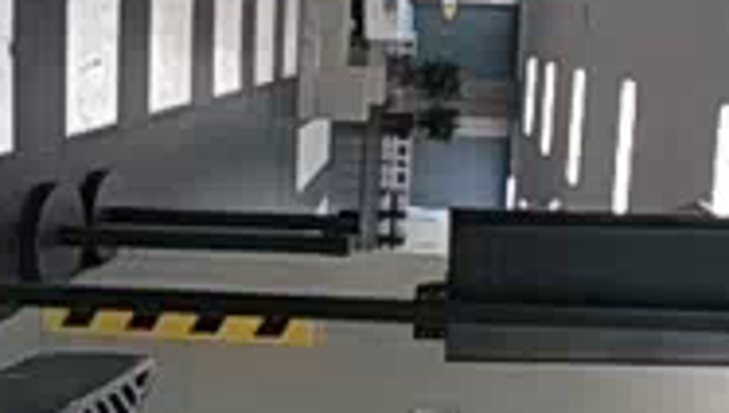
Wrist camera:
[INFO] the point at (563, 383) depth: 2.52 meters
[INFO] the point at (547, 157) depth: 9.93 meters
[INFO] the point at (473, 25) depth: 11.81 meters
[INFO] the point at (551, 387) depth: 2.52 meters
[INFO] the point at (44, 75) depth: 2.49 meters
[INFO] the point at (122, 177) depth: 3.13 meters
